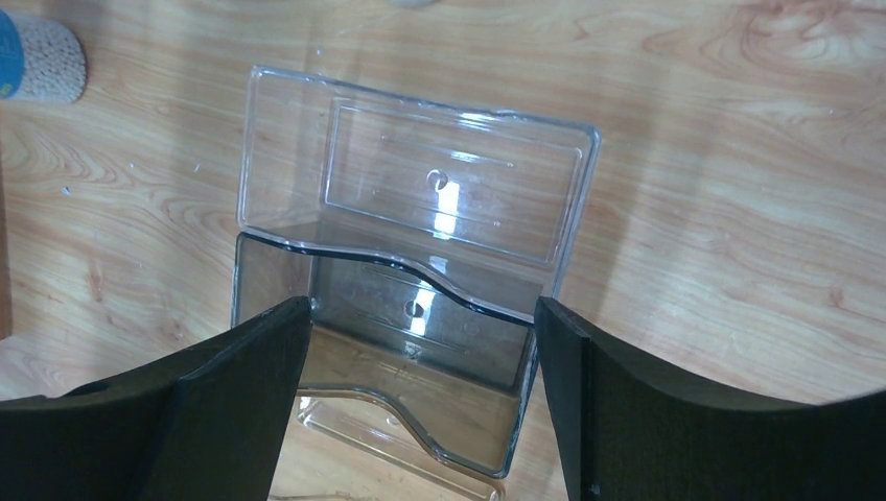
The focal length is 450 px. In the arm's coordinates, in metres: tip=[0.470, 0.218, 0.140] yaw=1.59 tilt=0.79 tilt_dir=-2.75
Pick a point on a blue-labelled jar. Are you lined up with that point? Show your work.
Blue-labelled jar: pixel (35, 52)
Going straight down, the gripper lands at: (496, 255)
Gap right in the image: about -0.308 m
Gap up in the image: about 0.128 m
Image right, in the arm's axes = (cos(yaw), sin(yaw)) = (cos(1.59), sin(1.59)) = (-0.019, 1.000)
Image up, in the arm's axes = (-sin(yaw), cos(yaw)) = (-1.000, -0.019)
Move = gap right * image right + gap up * image up = -0.308 * (-0.019, 1.000) + 0.128 * (-1.000, -0.019) = (-0.122, -0.310) m
New position = tip + move = (0.470, 0.218) + (-0.122, -0.310) = (0.348, -0.092) m
Distance to move = sqrt((-0.122)^2 + (-0.310)^2) = 0.333 m
Lined up (within 0.02 m)? 0.333 >= 0.02, so no
